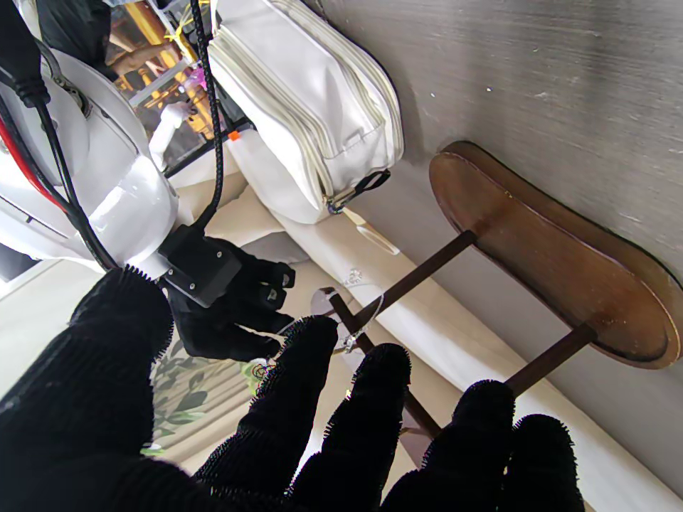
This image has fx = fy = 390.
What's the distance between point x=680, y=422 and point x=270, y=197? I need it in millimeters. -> 680 mm
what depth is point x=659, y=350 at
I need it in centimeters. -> 26.8 cm
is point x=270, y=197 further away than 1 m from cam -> no
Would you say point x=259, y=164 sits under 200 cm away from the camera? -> yes
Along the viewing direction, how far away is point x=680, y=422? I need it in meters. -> 0.306 m
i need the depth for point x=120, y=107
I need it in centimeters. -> 22.0 cm
